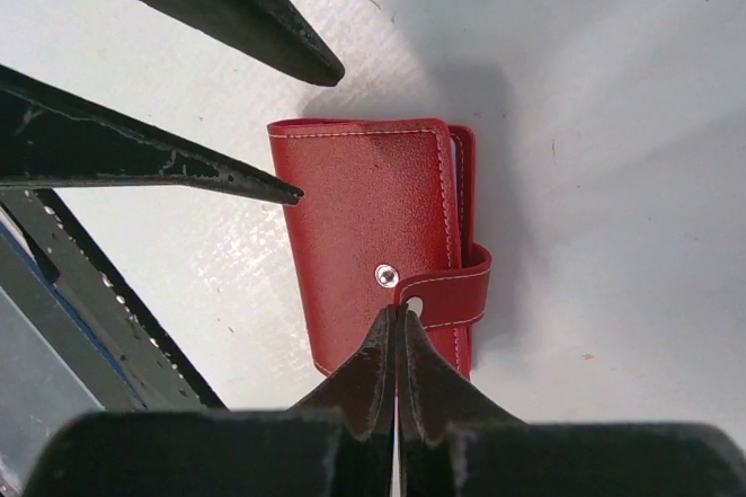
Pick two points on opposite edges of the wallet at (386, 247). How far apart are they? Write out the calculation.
Actual size ≈ 7.0 cm
Edge pixels: (294, 260), (473, 235)
Apparent size = √((473 − 294)² + (260 − 235)²) = 181 px
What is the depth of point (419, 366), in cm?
9.6
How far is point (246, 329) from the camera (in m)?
0.260
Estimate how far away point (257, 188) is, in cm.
11.4
